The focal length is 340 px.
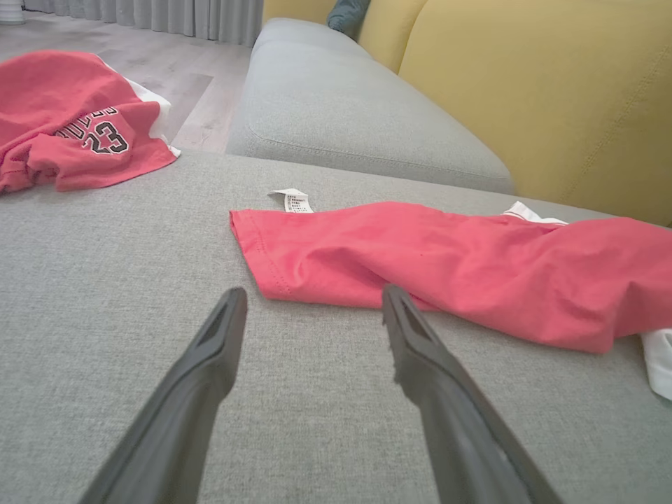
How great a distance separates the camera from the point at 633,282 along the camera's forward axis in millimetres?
233

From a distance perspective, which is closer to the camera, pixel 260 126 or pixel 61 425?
pixel 61 425

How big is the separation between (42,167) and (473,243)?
0.35m

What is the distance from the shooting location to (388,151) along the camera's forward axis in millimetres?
621

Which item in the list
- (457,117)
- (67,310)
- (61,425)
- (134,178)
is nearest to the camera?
(61,425)

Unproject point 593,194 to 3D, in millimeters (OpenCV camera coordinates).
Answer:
(473, -105, 653)

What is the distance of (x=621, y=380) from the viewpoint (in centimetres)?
23.0

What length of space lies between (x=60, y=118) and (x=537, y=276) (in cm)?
41.1

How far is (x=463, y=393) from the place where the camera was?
70 millimetres

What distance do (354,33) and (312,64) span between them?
1427 millimetres

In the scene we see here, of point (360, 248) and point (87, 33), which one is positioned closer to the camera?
point (360, 248)

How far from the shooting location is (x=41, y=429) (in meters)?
0.13

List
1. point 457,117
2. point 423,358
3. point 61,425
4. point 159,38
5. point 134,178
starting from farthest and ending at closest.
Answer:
point 159,38 → point 457,117 → point 134,178 → point 61,425 → point 423,358

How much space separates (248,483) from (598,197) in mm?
759

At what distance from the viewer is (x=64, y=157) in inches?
10.09

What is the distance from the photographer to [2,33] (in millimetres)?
2008

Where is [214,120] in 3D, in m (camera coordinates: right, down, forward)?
(-0.541, -0.589, 1.508)

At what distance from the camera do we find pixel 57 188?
0.861 ft

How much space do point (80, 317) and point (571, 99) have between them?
31.91 inches

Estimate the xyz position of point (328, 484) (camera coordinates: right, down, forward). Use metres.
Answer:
(-0.003, 0.103, 0.146)

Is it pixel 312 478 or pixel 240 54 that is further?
pixel 240 54

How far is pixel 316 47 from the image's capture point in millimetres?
1342

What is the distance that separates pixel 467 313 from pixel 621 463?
113 mm
